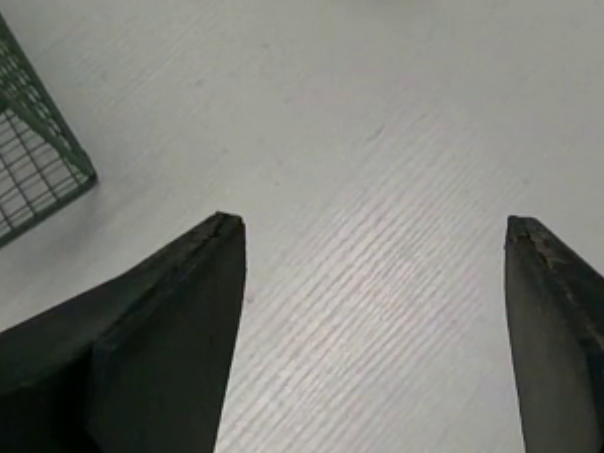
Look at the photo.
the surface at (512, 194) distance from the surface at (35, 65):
26.8 centimeters.
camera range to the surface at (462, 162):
38.5 centimeters.
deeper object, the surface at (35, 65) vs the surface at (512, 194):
The surface at (35, 65).
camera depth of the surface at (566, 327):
8.9 centimeters.
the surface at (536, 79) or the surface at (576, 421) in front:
The surface at (576, 421).
